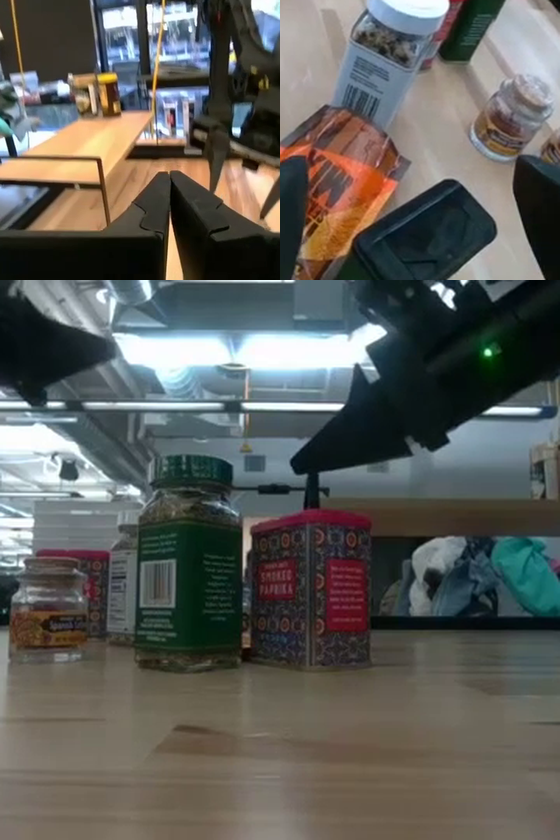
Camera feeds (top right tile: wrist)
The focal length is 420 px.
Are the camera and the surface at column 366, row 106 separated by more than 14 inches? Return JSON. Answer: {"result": false}
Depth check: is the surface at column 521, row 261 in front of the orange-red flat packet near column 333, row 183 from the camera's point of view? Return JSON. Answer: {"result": false}
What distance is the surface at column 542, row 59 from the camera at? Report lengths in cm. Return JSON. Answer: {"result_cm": 44.3}
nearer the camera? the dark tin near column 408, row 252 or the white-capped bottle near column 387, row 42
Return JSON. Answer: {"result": "dark tin"}
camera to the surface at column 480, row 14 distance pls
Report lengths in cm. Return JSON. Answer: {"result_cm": 34.2}
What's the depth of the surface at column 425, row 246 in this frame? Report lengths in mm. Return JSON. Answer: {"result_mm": 162}
